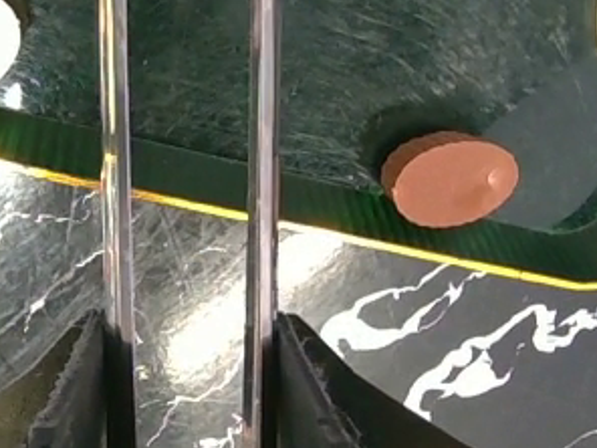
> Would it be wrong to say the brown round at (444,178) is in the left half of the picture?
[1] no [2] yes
2
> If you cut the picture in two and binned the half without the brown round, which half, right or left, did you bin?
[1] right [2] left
2
